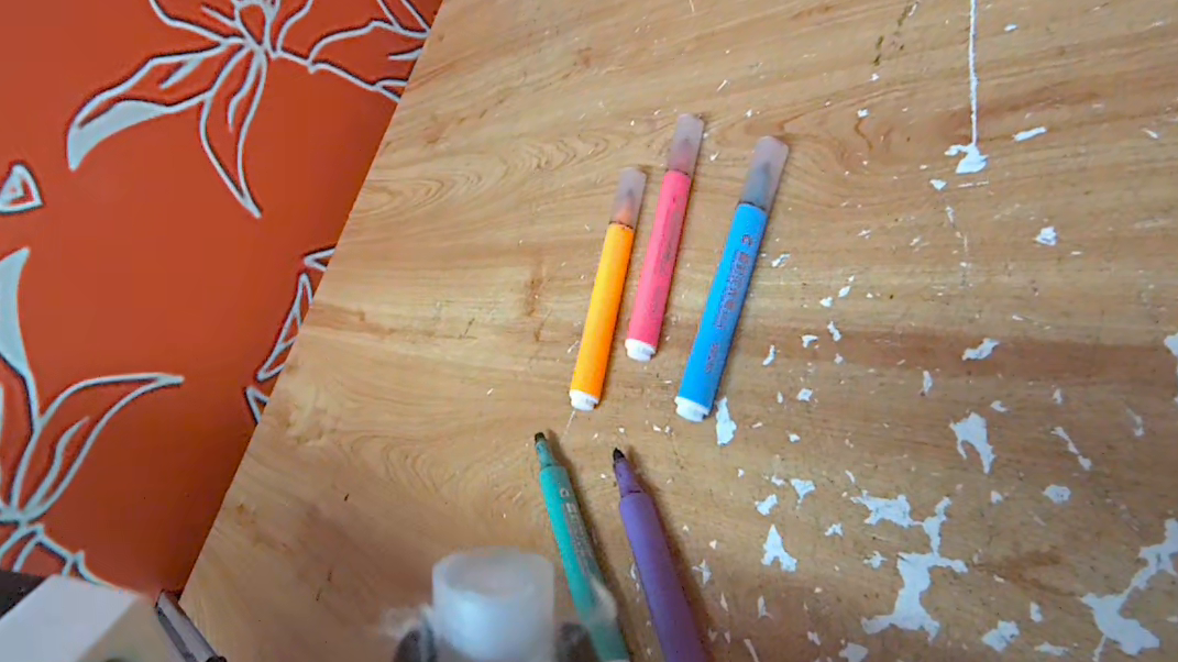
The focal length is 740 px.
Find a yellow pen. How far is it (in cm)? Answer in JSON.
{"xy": [589, 381], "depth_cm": 38.0}
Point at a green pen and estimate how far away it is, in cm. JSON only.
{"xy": [581, 569], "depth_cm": 33.0}
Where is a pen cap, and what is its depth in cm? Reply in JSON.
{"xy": [772, 151], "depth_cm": 36.2}
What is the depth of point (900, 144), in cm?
32.3
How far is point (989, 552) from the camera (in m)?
0.233
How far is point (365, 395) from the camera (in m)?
0.563
